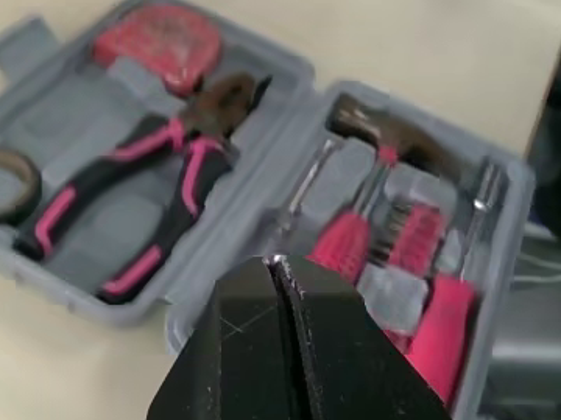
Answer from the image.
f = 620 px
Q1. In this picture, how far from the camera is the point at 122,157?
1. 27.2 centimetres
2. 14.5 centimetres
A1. 1.

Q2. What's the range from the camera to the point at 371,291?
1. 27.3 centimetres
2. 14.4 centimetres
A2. 1.

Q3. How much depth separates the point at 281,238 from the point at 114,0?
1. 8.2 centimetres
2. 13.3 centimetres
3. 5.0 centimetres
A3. 1.

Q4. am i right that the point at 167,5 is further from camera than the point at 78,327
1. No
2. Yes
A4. 2.

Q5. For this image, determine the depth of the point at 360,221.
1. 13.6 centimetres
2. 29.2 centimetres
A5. 2.

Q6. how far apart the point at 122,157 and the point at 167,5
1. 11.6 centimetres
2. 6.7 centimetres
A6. 1.

